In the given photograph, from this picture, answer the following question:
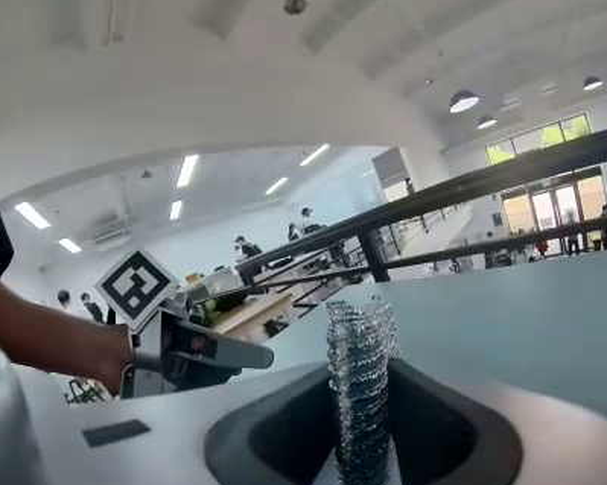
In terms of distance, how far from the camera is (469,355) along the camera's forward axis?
0.914 ft

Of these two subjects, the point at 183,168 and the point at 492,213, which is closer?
the point at 183,168

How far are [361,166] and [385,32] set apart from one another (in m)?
3.225

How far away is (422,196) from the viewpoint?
26.97 inches

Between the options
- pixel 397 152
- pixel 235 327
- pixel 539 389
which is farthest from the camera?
pixel 397 152

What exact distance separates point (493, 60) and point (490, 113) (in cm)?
169.2

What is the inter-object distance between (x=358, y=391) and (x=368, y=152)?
5.928 metres

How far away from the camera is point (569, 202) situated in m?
3.509

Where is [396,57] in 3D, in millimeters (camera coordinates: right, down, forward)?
(1509, -3511, 3300)

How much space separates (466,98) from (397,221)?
3681mm

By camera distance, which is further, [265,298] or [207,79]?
[207,79]

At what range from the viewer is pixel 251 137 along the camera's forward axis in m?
2.505

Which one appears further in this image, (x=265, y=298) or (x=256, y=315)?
(x=265, y=298)

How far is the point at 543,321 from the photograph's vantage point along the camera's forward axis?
231 millimetres

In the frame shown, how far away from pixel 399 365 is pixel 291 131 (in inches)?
123.14

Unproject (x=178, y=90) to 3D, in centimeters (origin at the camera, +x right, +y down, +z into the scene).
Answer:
(-134.5, -150.2, 205.1)

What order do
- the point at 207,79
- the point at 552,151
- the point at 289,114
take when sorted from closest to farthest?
the point at 552,151 → the point at 207,79 → the point at 289,114

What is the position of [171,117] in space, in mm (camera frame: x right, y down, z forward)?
(-1323, -1162, 2005)

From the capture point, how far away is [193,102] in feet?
7.031

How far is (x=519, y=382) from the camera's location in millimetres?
179

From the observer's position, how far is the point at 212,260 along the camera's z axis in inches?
238.96

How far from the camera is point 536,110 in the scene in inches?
129.51

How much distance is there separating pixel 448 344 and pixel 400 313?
0.192 metres
